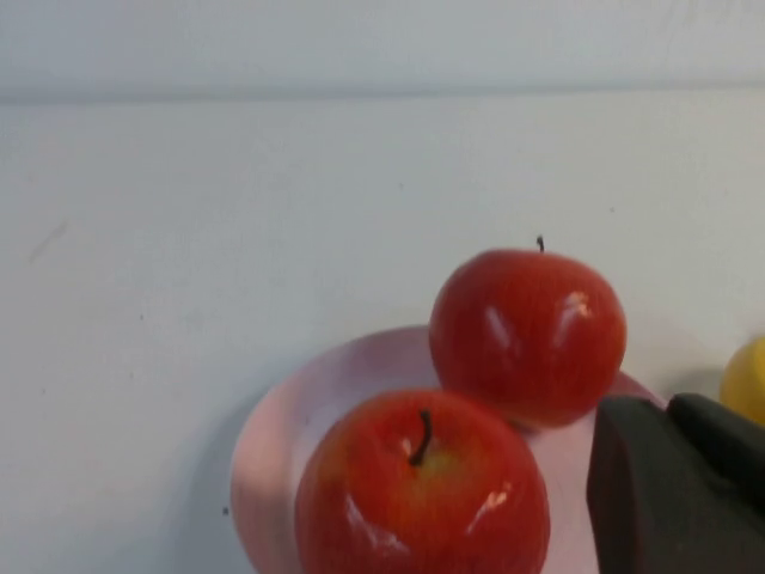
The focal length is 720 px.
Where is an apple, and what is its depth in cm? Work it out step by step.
Position in the image: (421, 483)
Endpoints: (300, 481), (543, 481)
Apparent span = 543 − 300 = 243 px
Physical span ≈ 7.4 cm
Depth = focal length × physical span / apparent span = 720 × 7.4 / 243 = 21.9 cm
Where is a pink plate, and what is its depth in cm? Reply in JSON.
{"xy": [288, 423], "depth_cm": 31.2}
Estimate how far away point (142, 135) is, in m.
0.628
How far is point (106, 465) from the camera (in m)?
0.308
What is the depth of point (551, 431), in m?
0.317
